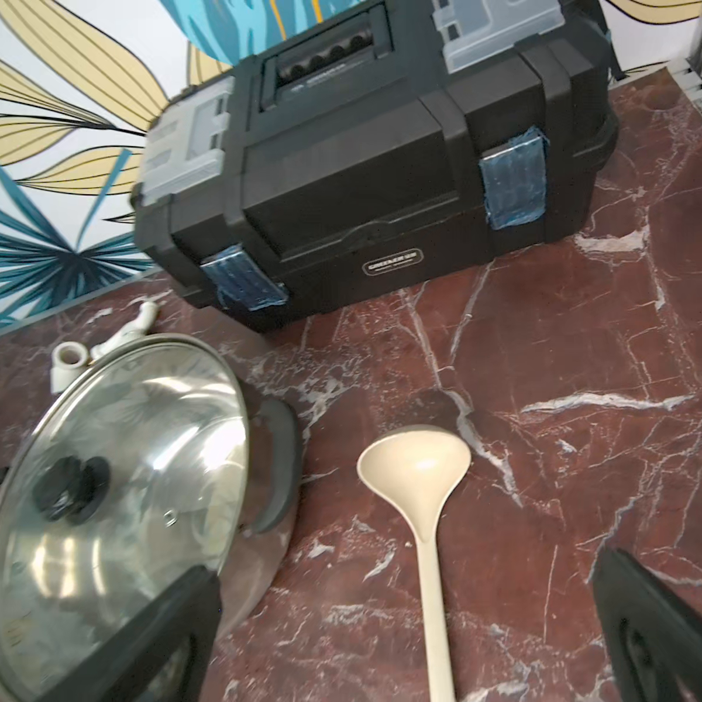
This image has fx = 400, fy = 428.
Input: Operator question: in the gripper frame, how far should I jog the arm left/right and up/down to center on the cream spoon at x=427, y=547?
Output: Shift 1.7 cm to the right and 19.3 cm down.
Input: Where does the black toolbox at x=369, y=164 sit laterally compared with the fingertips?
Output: Roughly 2.9 cm to the left.
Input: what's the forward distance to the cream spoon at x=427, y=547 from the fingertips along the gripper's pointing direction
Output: Around 15.6 cm forward.
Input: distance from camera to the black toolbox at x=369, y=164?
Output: I'd say 29.5 cm.
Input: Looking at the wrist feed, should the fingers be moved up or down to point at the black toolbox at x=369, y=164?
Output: Go up.
